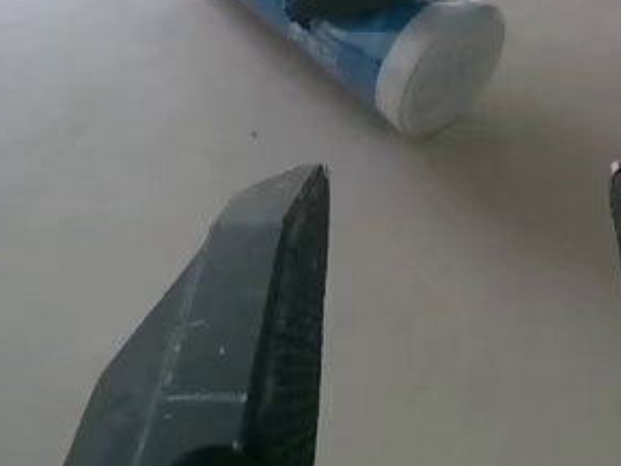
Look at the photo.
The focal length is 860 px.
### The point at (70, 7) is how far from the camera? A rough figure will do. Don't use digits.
Thirty-five centimetres

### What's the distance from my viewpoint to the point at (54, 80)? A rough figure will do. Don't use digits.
Thirty-two centimetres

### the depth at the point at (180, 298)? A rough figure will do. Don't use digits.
Seven centimetres

